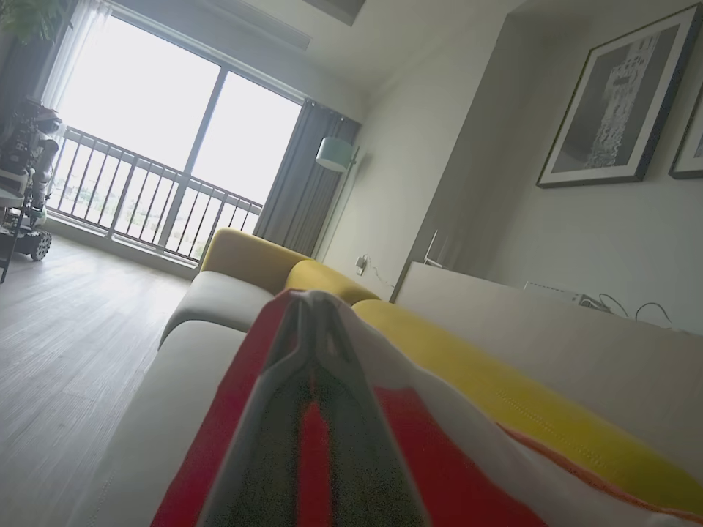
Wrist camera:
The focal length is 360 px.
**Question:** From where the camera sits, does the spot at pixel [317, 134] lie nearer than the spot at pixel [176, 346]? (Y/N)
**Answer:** N

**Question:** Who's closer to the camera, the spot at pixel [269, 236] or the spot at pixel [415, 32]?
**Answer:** The nearer one is the spot at pixel [415, 32].

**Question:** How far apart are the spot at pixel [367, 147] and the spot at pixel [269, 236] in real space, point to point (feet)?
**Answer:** It's about 3.6 feet.

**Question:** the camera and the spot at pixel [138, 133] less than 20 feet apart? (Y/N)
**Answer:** Y

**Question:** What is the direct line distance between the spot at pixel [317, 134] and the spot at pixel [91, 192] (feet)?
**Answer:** Looks like 6.3 feet.

